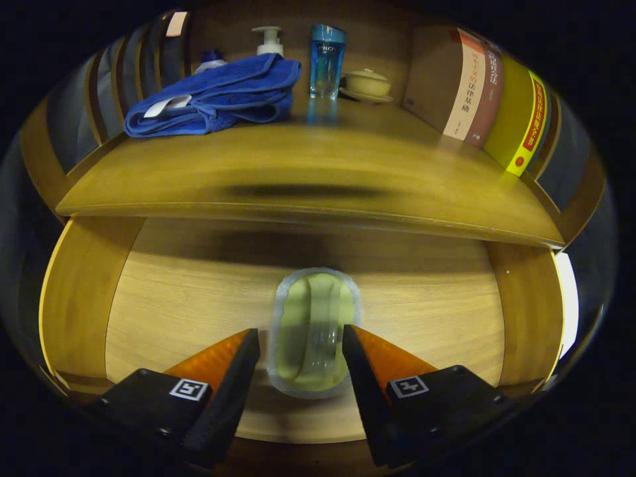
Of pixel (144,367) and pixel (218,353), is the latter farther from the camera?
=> No.
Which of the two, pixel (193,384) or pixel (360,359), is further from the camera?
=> Pixel (360,359).
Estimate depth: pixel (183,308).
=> Roughly 0.171 m.
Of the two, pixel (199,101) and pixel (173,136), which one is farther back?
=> Pixel (173,136).
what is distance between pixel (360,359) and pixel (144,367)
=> Roughly 0.208 m.
